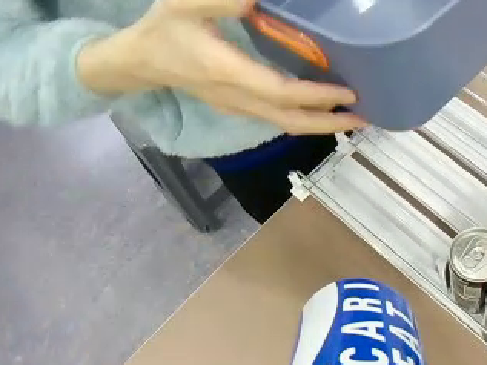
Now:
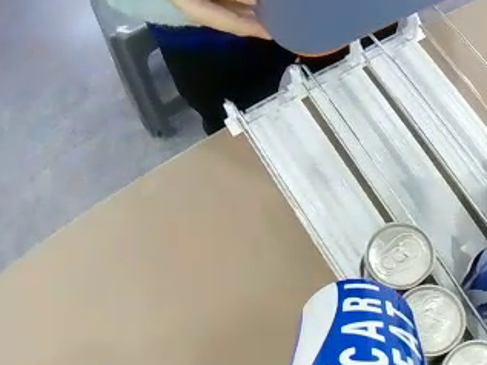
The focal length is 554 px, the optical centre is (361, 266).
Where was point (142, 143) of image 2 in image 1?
[193, 241]
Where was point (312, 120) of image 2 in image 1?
[364, 169]
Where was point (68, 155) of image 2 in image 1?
[124, 268]
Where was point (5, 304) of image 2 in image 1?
out of view
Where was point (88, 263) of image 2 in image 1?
[201, 340]
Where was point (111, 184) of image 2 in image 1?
[173, 285]
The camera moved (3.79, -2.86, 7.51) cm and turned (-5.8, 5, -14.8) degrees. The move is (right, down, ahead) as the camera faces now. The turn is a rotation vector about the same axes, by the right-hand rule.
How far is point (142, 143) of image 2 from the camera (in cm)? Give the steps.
Match in image 1: (193, 241)
Lens distortion: too large to triangulate
Depth ≈ 152.7 cm
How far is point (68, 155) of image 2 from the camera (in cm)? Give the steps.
Match in image 1: (124, 268)
Lens distortion: too large to triangulate
Depth ≈ 151.2 cm
